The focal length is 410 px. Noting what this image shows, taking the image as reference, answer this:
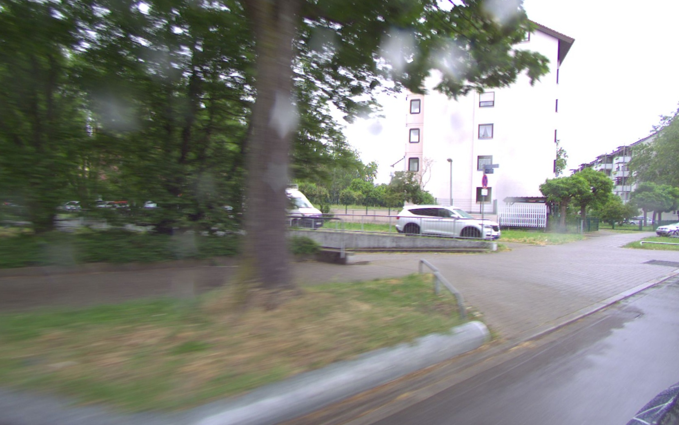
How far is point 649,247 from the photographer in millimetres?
19442

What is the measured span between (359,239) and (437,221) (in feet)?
12.2

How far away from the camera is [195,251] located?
9.03 m

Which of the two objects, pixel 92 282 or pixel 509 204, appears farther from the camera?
pixel 509 204

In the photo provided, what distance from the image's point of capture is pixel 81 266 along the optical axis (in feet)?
24.6

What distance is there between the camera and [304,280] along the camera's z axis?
806 cm

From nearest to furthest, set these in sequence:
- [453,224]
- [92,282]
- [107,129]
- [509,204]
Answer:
[92,282]
[107,129]
[453,224]
[509,204]

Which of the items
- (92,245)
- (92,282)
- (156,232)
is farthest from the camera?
(156,232)

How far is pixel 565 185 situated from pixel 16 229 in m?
31.0

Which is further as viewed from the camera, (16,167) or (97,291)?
(16,167)

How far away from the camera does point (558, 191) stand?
30.3 meters

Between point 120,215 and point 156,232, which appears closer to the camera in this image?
point 120,215

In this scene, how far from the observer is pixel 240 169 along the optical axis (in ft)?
46.7

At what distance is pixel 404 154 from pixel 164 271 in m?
34.3

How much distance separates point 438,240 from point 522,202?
22.1 m

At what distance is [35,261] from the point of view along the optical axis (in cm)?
706

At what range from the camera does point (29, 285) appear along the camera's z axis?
621 centimetres

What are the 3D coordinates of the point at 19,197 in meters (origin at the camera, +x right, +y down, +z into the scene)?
(-5.78, -0.27, 7.06)

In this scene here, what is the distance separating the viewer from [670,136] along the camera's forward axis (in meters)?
66.3

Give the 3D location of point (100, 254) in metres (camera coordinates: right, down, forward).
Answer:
(-4.68, 0.80, 7.72)

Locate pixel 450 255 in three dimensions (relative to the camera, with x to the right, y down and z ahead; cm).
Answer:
(379, 142, 1405)

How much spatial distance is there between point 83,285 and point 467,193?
35047 mm

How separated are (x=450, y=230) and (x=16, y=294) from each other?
16.5 metres
